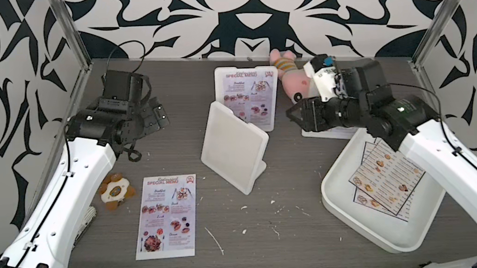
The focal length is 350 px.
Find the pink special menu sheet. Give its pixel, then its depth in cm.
(166, 228), 86.8 cm
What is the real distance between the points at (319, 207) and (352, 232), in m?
0.10
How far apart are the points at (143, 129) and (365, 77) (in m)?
0.43
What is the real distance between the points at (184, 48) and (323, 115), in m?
0.69
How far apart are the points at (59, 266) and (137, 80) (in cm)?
30.8
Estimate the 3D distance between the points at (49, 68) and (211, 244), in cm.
70.4
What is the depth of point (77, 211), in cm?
45.7
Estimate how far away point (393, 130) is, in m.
0.54
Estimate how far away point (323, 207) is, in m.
0.89
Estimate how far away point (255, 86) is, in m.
0.95
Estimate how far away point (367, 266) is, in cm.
81.6
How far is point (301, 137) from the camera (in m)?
1.03
